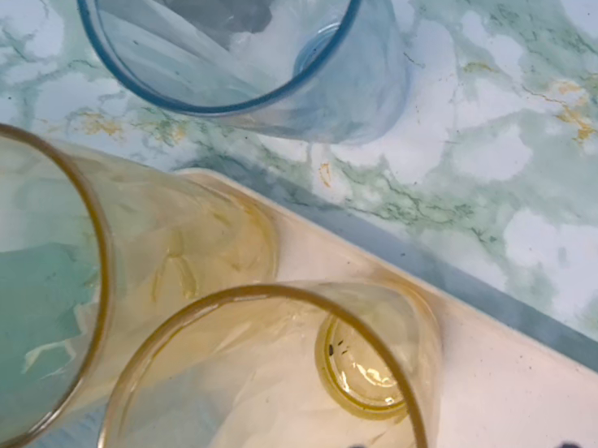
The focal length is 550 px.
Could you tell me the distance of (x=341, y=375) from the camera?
28.5cm

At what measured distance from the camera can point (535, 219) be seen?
258 millimetres

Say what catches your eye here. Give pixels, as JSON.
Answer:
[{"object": "tall amber glass", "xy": [227, 409]}]

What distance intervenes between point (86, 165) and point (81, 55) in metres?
0.200

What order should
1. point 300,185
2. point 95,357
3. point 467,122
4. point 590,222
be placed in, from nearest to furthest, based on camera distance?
point 95,357 < point 590,222 < point 467,122 < point 300,185

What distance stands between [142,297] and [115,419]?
30 millimetres

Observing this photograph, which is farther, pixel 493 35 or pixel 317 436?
pixel 317 436

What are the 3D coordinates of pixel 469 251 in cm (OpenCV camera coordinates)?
(8.8, 1.3, 26.8)

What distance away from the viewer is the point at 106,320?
160 mm

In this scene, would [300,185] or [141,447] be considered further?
[300,185]

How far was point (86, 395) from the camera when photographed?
16.7 centimetres

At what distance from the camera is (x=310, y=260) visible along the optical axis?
0.293m

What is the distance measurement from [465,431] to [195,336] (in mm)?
159

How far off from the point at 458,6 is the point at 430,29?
0.019 metres

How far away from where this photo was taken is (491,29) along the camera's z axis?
267 mm

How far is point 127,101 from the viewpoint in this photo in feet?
1.101

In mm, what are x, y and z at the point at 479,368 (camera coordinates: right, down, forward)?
(90, 66, 262)

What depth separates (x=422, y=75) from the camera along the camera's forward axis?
0.915ft
